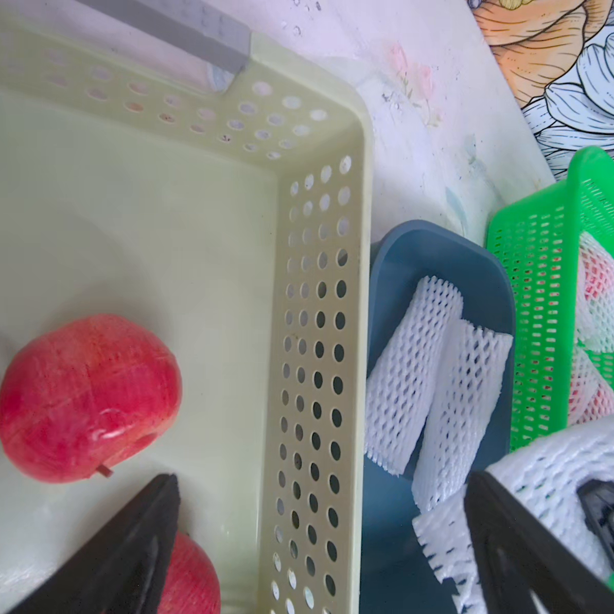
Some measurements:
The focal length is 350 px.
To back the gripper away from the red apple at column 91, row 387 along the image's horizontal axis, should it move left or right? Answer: right
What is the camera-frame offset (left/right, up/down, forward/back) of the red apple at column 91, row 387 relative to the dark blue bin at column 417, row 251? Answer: left by 153 mm, down by 63 mm, back by 139 mm
